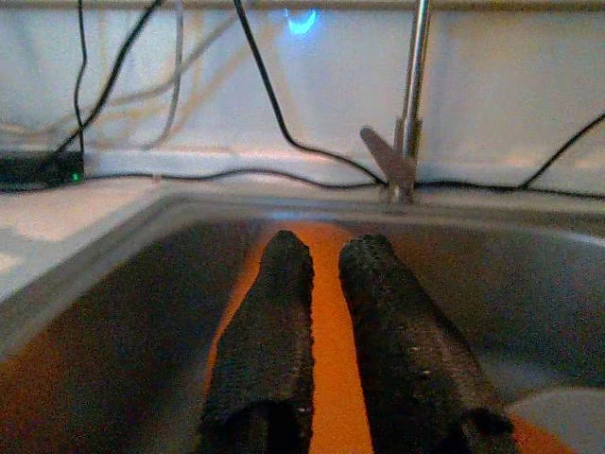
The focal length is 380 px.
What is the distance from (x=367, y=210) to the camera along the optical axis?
0.400 m

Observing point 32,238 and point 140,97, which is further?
point 140,97

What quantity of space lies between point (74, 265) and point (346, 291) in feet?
0.841

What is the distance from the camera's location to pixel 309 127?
452 millimetres

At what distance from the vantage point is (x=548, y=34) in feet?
1.299

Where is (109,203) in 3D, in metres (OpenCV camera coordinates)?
(-0.208, -0.017, 0.401)

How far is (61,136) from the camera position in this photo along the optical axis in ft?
1.588

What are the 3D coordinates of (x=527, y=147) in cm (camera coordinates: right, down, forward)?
(26.4, -8.6, 44.1)

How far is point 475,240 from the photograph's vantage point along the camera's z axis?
0.381 metres

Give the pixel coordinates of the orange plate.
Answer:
(326,313)

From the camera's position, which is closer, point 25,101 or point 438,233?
point 438,233

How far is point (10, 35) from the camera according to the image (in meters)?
0.456

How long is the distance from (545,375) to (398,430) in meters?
0.411

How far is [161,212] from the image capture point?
1.252 feet

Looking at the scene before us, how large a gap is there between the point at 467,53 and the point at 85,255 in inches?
16.76

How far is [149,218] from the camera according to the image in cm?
36.6

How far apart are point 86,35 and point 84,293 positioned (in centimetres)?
34.4
